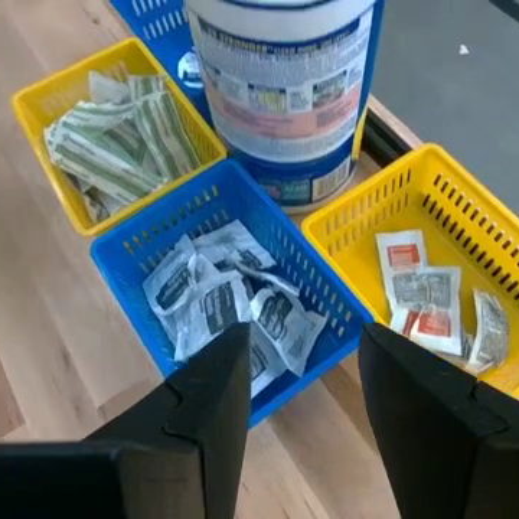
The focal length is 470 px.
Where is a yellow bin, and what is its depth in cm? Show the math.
Location: (51, 95)
Edges: (45, 172), (178, 89)
Apparent size = sqrt((178 - 45)**2 + (172 - 89)**2) = 157 px
Actual size ~ 11.4 cm
Depth = focal length * actual size / apparent size = 470 * 11.4 / 157 = 34.1 cm
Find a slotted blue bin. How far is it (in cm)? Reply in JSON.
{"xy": [221, 196], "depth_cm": 33.3}
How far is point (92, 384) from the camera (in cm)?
31.6
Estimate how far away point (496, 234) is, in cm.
29.9
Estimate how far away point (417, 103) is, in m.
1.515
